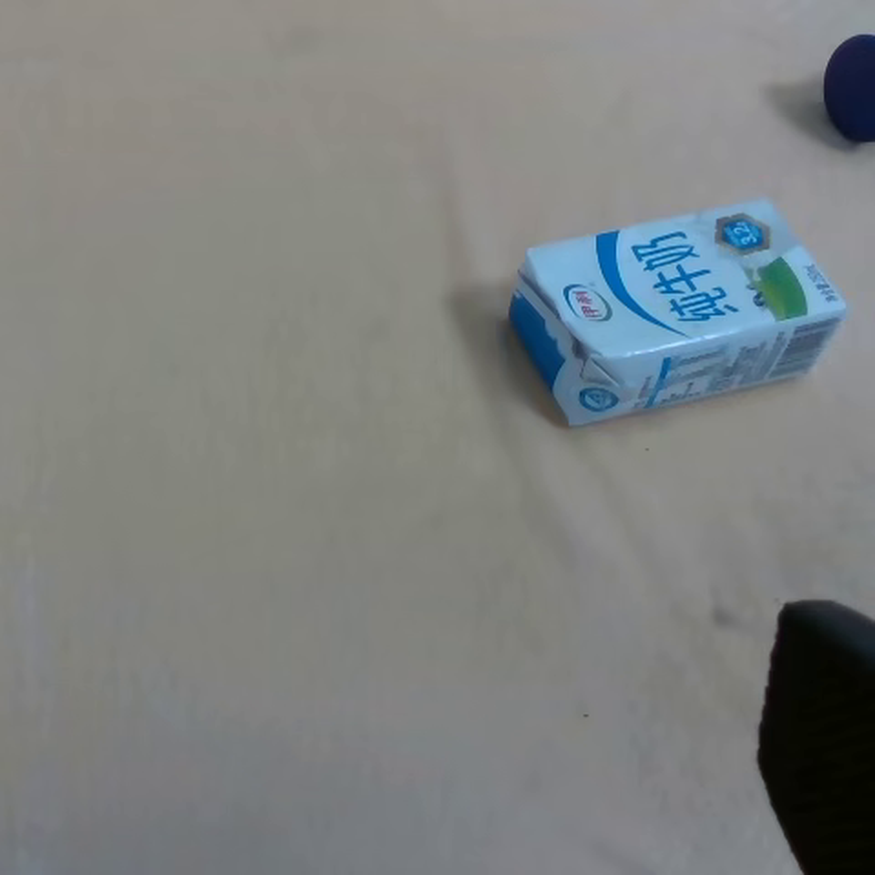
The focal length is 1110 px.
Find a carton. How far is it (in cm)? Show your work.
Pixel: (675, 312)
Edge pixels: (657, 223), (697, 397)
Size in pixels = √((697 − 657)² + (397 − 223)²) = 179 px
True size ≈ 7.1 cm
Distance from the camera = focal length × true size / size in pixels = 1110 × 7.1 / 179 = 44.0 cm
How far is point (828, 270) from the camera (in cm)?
49.5
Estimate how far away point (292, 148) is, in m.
0.533
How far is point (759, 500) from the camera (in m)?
0.426
